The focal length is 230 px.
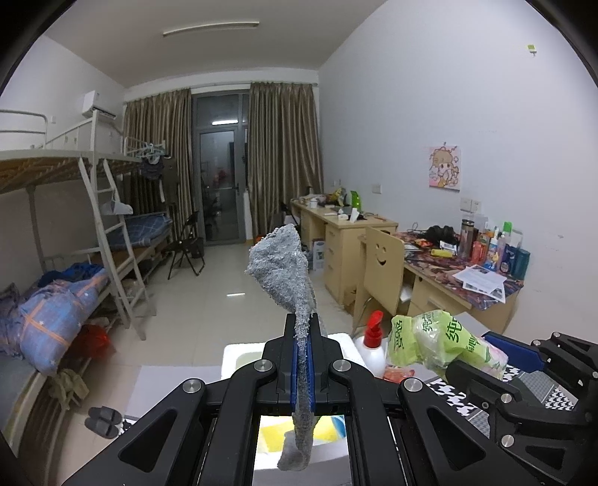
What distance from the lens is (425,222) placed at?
154.6 cm

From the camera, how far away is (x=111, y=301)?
5.507ft

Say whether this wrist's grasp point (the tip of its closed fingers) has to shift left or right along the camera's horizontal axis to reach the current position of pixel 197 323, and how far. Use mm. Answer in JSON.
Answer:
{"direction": "left", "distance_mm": 862}

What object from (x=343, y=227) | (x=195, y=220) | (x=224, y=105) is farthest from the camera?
(x=224, y=105)

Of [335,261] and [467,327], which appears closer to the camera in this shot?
[467,327]

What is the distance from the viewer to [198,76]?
100.57 inches

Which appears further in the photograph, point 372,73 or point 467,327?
point 372,73

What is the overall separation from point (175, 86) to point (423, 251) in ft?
13.45

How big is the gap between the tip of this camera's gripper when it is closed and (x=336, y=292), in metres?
1.96

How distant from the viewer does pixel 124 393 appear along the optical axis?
3.063 feet

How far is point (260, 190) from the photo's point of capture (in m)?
3.44

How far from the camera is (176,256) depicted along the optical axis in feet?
10.17

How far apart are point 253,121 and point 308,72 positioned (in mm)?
1349

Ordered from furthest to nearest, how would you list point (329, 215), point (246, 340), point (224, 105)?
point (224, 105)
point (329, 215)
point (246, 340)

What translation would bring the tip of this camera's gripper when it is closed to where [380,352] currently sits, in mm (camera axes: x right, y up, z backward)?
(115, -98, -168)

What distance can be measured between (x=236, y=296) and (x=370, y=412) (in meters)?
2.26

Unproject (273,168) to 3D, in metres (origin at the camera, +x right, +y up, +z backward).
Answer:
(-0.420, 1.439, -3.393)

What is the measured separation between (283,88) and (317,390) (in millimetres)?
4074

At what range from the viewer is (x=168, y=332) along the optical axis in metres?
1.59

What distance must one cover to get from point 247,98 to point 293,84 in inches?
31.18

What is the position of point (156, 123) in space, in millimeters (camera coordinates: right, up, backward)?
(-2278, 2172, -2636)

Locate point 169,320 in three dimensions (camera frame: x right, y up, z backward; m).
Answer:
(-1.152, -0.532, -1.741)

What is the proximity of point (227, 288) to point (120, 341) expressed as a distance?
125.9 cm

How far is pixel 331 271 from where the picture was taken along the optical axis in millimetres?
2119

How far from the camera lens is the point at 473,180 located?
1.03m

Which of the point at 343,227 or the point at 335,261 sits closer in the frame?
the point at 343,227

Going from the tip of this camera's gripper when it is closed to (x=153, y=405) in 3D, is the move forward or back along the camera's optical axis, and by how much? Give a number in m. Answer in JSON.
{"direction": "forward", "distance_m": 0.179}
